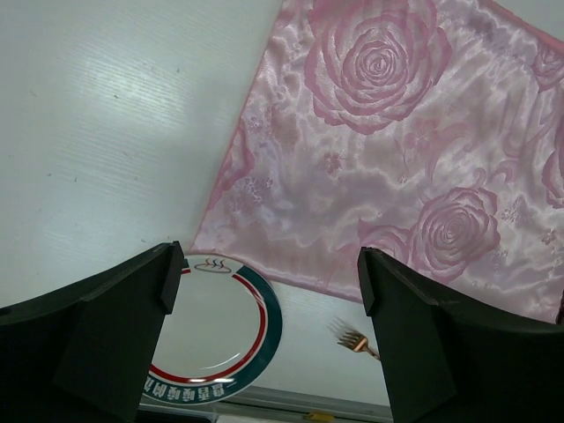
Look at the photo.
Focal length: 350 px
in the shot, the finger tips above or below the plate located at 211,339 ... above
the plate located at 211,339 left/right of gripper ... left
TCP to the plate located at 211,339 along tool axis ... 6.8 centimeters
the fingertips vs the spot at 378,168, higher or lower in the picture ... lower
